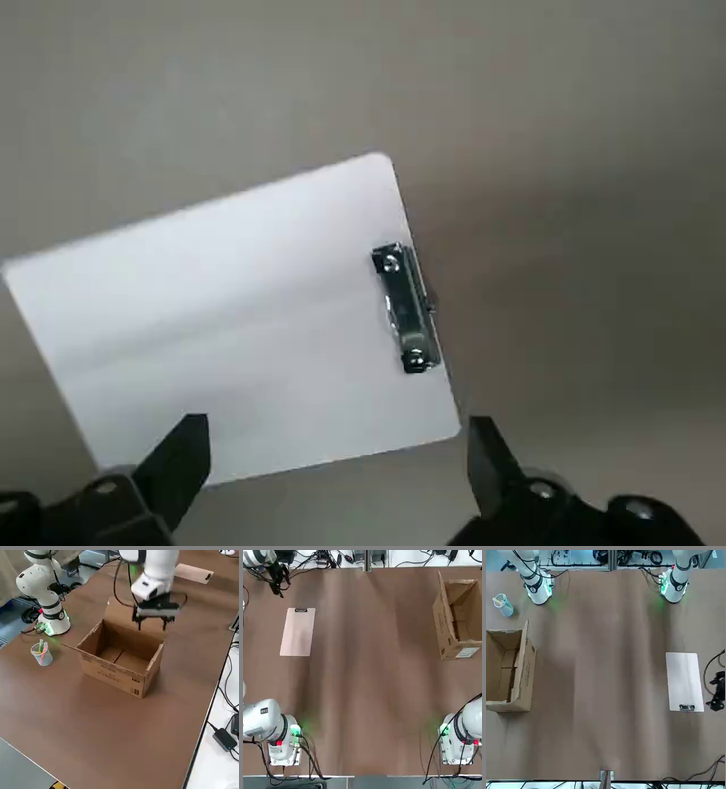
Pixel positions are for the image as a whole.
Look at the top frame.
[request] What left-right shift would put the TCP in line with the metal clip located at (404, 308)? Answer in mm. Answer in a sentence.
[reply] To line the gripper up with the metal clip located at (404, 308), it needs to move 34 mm to the right.
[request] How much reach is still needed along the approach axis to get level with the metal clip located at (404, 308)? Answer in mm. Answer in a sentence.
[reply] Measured along the approach axis, the fingertips are short of the metal clip located at (404, 308) by 155 mm.
